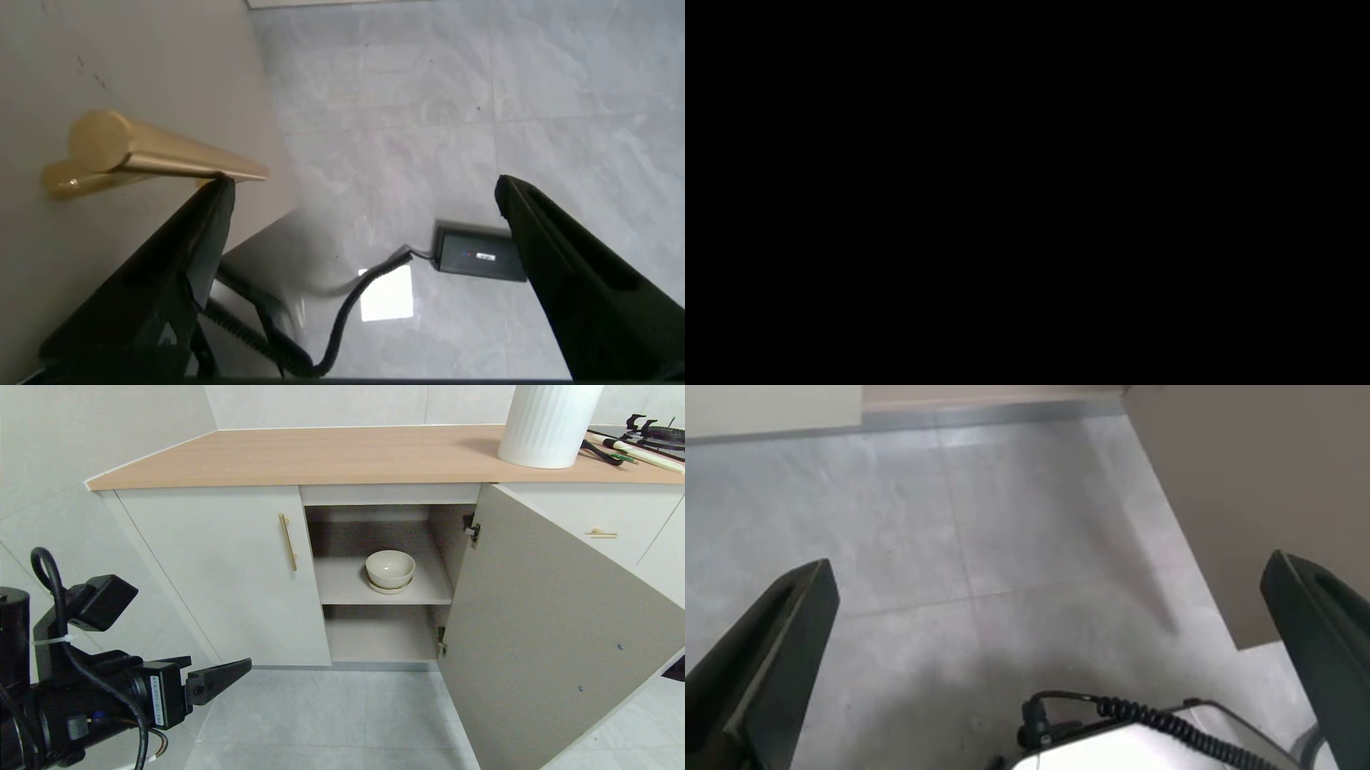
Q: How much farther off is point x=885, y=681 than point x=1307, y=451? Give it in centimeters.
A: about 15.1 cm
Q: How much farther off is point x=1047, y=461 than point x=1208, y=498? Give it in centimeters.
A: about 18.9 cm
Q: How much farther off is point x=1020, y=634 than point x=1224, y=453? Give it in centimeters.
A: about 12.9 cm
Q: please estimate depth for the floor near x=977, y=506
Give it in centimeters.
A: about 85.6 cm
Q: depth from camera for point x=860, y=592
Give it in centimeters.
A: about 77.0 cm
Q: I want to know how far the floor near x=977, y=506 is from point x=1224, y=453. Give it in centimeters.
A: about 35.2 cm
